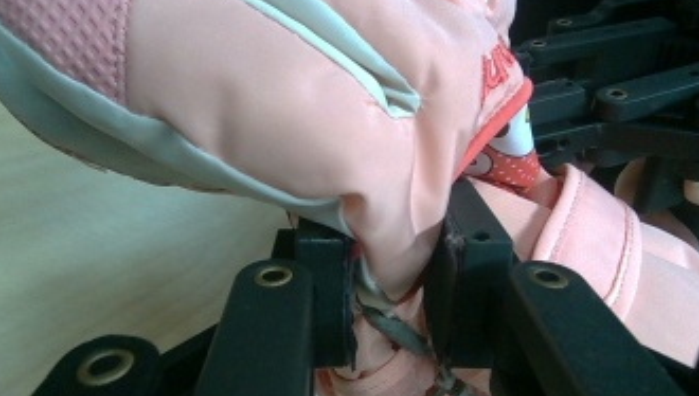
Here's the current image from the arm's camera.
Which is the more distant of the glove seen at column 242, row 75 and the point at column 34, row 284? Format: JSON
Answer:
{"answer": "point at column 34, row 284"}
delta depth the point at column 562, row 183 vs the point at column 380, row 126? I need it in centimeters. Format: JSON
Answer:
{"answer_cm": 2.9}
Can you tell how far the point at column 428, row 155 is from the camera? I need it in centimeters. Format: JSON
Answer:
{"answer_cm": 8.2}
Say the depth of the point at column 162, row 79. I need it in centimeters. Format: JSON
Answer:
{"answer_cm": 6.3}
Depth to the point at column 471, row 299, please. I need it in centimeters. Format: JSON
Answer:
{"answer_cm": 7.8}
Compute the depth of the point at column 278, row 151 in camera coordinates. I need it in centimeters. Format: JSON
Answer:
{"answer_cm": 7.0}
